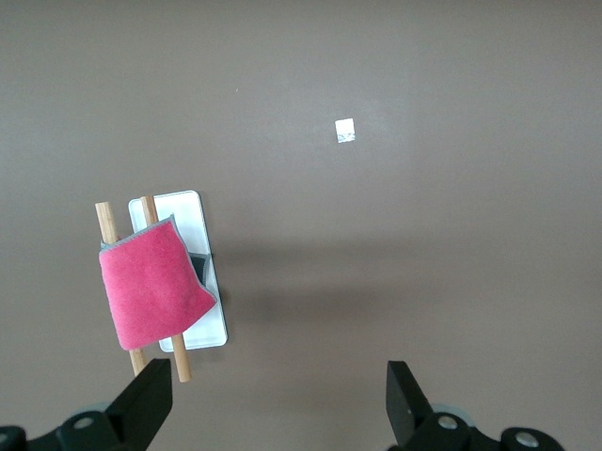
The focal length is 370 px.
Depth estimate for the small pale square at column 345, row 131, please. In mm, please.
511 millimeters.

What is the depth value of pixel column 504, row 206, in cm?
51.6 centimeters.

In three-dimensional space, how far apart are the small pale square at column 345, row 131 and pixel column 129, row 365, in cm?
49.8 centimeters.

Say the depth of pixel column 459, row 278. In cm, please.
53.4 centimeters.

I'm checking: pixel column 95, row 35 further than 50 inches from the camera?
No.

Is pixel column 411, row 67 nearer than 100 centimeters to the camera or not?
Yes.

